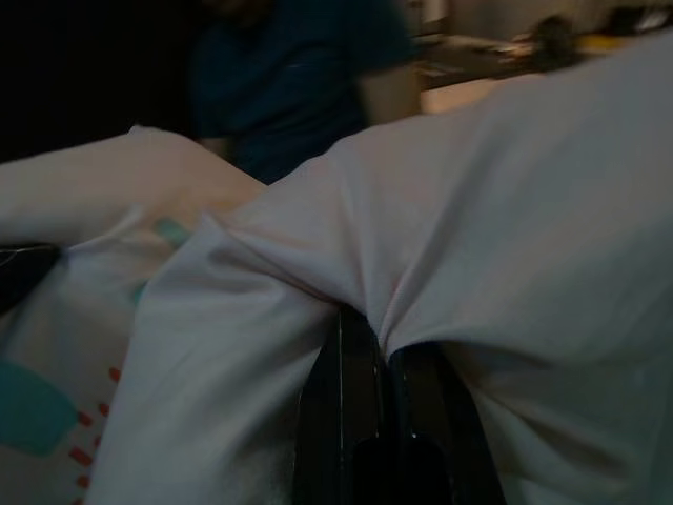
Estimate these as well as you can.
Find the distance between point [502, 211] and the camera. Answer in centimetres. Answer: 9.6
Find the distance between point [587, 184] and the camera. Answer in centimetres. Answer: 9.4
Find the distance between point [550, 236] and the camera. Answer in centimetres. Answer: 8.8
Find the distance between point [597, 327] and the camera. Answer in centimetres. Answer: 8.2
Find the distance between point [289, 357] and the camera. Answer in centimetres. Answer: 9.4
